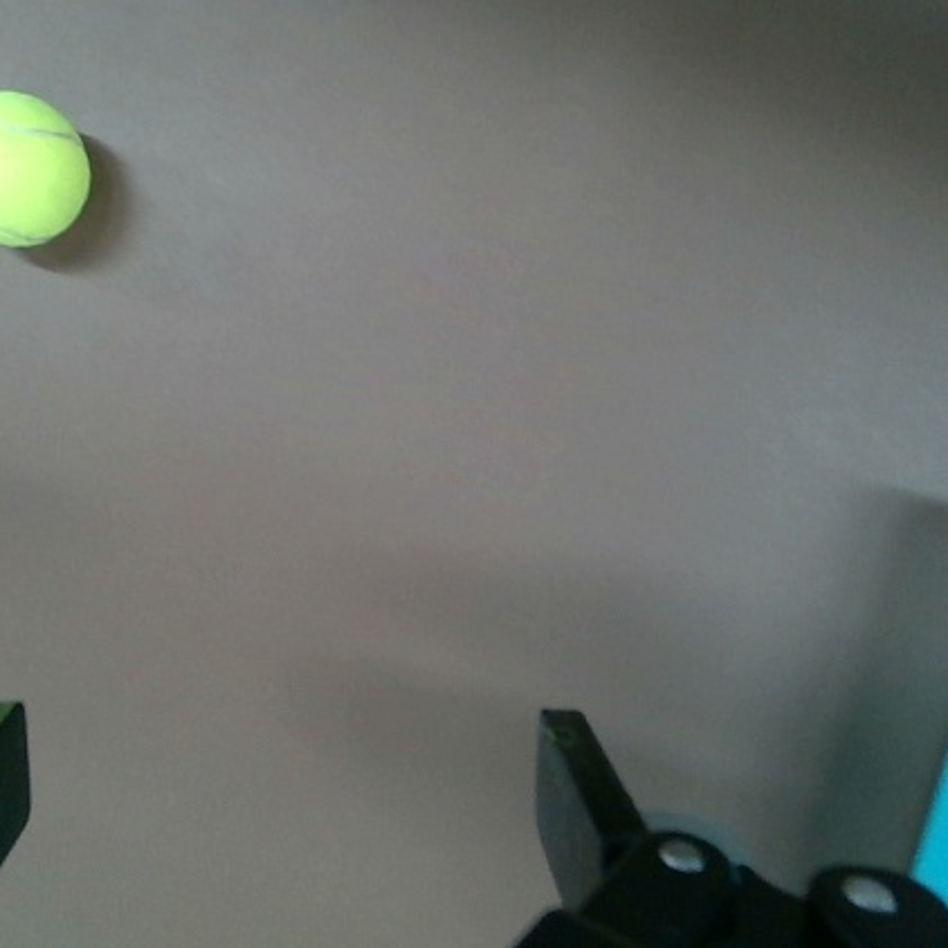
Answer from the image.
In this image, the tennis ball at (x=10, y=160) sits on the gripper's left.
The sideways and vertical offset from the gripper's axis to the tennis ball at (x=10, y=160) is 5.0 inches to the left and 5.6 inches up.
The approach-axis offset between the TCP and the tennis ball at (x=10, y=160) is 8.6 inches.
